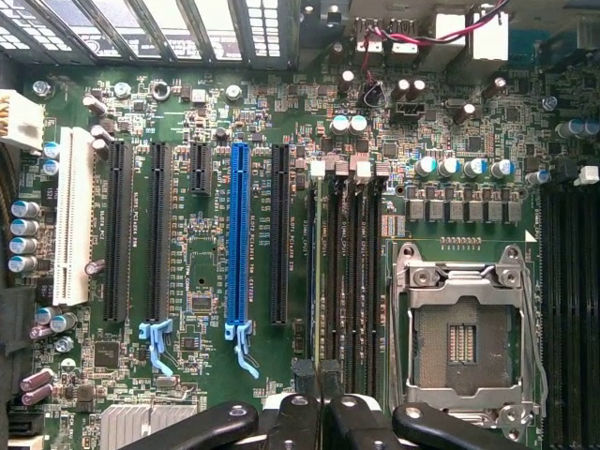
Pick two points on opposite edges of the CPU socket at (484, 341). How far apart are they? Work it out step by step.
Actual size ~ 7.7 cm
Opposite edges: (389, 339), (537, 343)
Apparent size = sqrt((537 - 389)**2 + (343 - 339)**2) = 148 px
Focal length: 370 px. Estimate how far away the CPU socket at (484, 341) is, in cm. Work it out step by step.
Distance from the camera = focal length * actual size / apparent size = 370 * 7.7 / 148 = 19.2 cm
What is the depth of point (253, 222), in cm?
19.5
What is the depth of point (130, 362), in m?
0.190
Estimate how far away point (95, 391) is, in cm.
18.8
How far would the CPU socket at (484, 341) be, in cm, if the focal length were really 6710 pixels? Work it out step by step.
Distance from the camera = focal length * actual size / apparent size = 6710 * 7.7 / 148 = 349.1 cm
